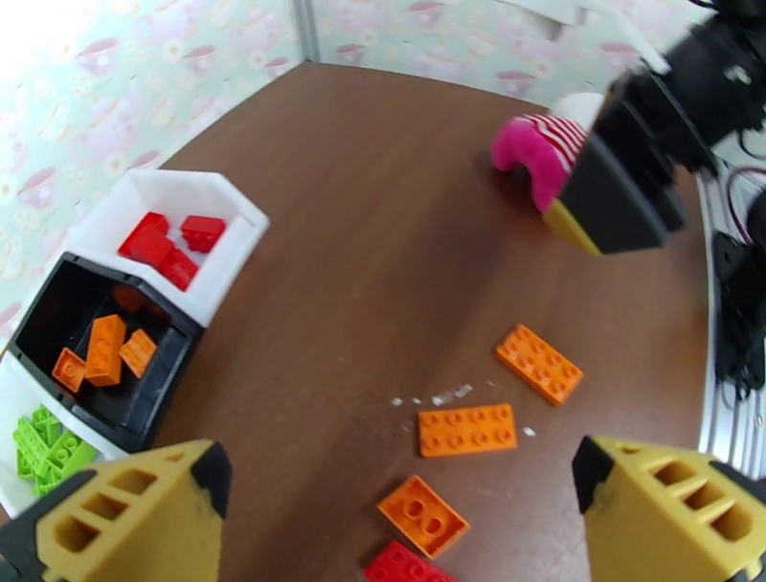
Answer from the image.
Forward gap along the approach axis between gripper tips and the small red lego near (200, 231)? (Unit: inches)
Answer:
11
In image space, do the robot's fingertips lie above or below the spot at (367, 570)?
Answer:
above
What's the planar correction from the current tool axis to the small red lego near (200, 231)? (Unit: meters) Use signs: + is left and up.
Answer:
[0.18, -0.03]
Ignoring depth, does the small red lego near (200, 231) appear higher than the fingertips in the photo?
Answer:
yes
